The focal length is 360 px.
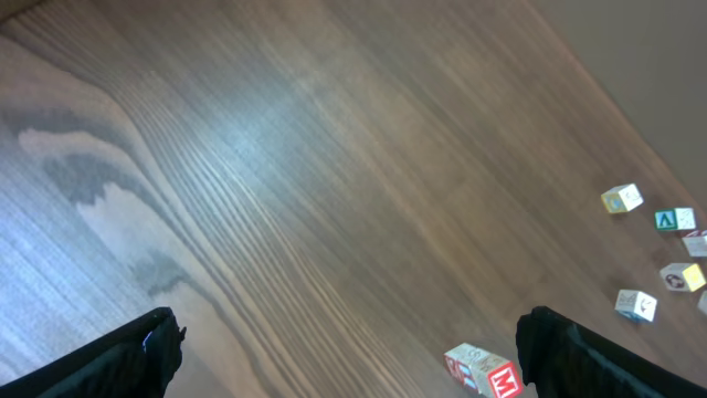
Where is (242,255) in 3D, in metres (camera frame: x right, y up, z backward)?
(-0.123, -0.062, -0.396)

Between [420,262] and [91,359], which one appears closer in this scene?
[91,359]

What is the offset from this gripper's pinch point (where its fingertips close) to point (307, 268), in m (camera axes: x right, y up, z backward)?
(-0.052, -0.043, -0.313)

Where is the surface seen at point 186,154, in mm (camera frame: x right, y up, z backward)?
(-189, 52, -402)

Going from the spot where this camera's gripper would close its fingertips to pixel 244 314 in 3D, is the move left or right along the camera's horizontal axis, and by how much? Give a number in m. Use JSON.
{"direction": "left", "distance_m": 0.117}

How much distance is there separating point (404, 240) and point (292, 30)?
11.84 inches

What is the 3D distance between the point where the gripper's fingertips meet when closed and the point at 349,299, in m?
0.327

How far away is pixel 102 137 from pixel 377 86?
32.4cm

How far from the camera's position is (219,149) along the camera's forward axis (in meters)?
0.410

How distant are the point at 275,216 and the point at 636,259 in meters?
0.506

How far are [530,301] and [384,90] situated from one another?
1.089ft

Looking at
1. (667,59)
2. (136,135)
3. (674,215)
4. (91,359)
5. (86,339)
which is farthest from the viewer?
(674,215)

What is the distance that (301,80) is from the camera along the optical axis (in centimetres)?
44.5

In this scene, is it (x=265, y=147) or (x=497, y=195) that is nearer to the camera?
(x=265, y=147)

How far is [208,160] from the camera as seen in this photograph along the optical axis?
405 millimetres

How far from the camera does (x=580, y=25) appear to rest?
1.701ft

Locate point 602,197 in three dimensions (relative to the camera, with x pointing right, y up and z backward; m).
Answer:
(0.356, 0.004, -0.509)

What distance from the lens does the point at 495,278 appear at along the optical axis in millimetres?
454

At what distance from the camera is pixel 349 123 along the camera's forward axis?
1.473ft

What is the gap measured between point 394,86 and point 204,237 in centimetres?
29.9

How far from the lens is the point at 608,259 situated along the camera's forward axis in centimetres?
49.5

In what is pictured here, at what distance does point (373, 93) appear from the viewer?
463 millimetres

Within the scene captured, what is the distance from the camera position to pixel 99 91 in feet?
1.292

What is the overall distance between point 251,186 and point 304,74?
15.6 cm

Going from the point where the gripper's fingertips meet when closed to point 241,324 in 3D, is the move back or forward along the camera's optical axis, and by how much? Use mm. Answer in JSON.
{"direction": "forward", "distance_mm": 289}

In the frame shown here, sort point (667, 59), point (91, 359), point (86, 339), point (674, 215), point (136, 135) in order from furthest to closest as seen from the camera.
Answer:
point (674, 215) → point (667, 59) → point (136, 135) → point (86, 339) → point (91, 359)

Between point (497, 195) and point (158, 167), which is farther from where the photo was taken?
point (497, 195)
